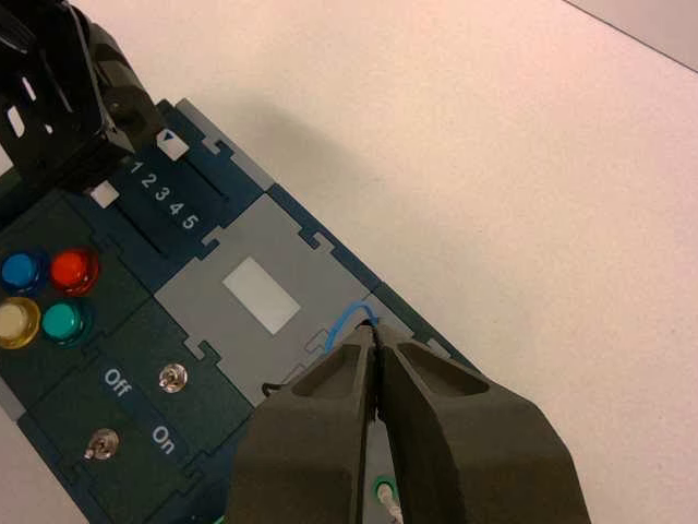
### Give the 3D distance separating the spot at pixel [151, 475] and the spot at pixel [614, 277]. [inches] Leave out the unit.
14.5

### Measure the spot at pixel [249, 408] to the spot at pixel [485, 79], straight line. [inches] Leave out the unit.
14.1

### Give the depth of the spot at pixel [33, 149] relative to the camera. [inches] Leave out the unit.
8.1

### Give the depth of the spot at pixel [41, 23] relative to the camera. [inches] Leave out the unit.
8.0

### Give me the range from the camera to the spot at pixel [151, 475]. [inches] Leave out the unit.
10.4

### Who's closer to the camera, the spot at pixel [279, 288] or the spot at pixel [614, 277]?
spot at pixel [279, 288]

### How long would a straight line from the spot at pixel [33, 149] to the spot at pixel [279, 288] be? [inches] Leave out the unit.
5.8

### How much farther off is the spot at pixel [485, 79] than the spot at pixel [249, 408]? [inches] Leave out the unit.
6.4

